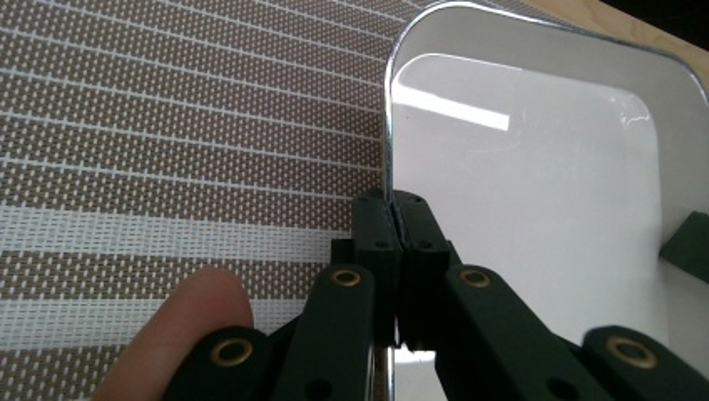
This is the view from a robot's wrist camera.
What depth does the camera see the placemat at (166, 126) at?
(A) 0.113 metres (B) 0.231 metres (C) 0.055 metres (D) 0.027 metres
(A) 0.113 metres
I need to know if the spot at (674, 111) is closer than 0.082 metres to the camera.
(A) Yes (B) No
(B) No
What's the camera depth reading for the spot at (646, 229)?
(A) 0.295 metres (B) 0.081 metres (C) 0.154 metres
(C) 0.154 metres
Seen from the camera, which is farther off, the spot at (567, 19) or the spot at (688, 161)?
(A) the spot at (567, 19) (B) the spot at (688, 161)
(A) the spot at (567, 19)
